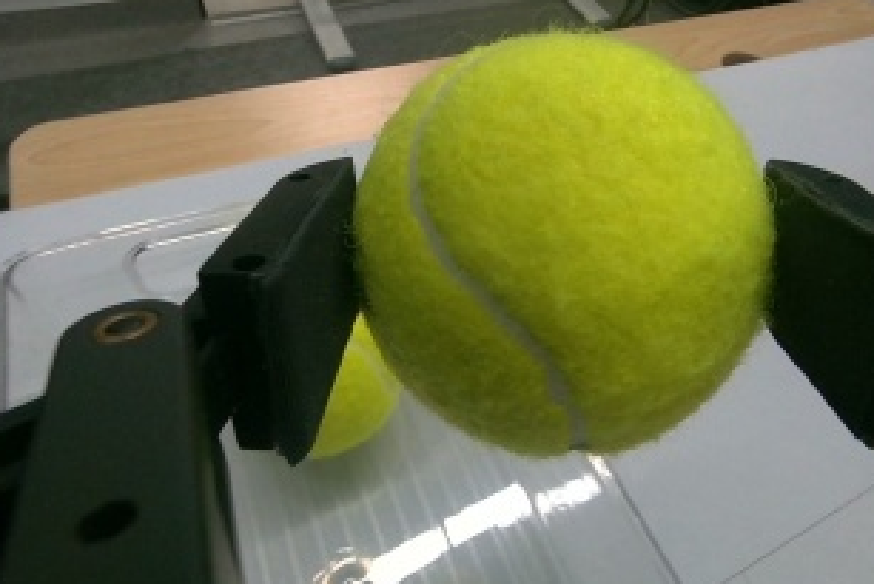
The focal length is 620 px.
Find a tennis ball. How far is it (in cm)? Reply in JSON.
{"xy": [565, 223], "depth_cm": 8.3}
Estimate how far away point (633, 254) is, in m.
0.084
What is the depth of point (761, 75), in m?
0.501
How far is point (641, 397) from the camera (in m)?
0.089
